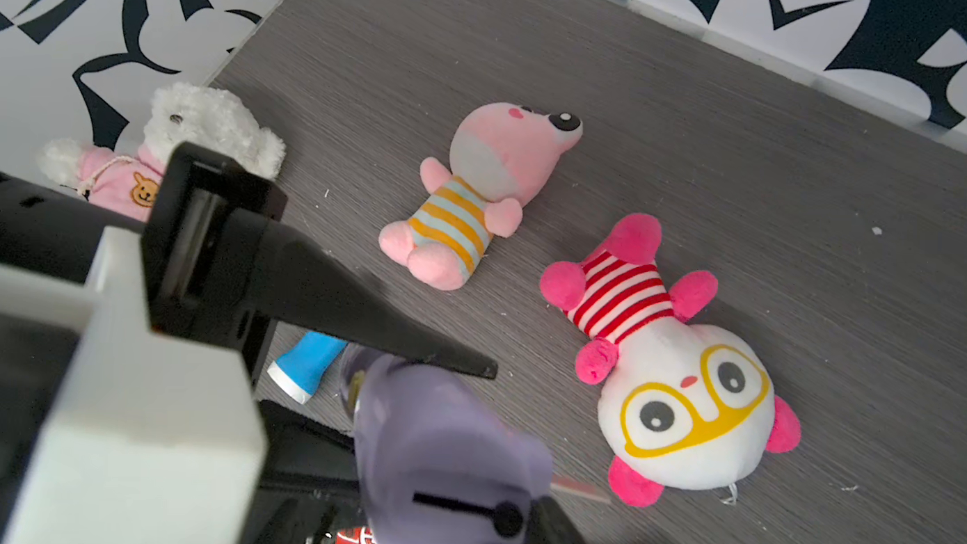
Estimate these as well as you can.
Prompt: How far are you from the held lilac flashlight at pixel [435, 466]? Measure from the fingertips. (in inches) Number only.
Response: 0.4

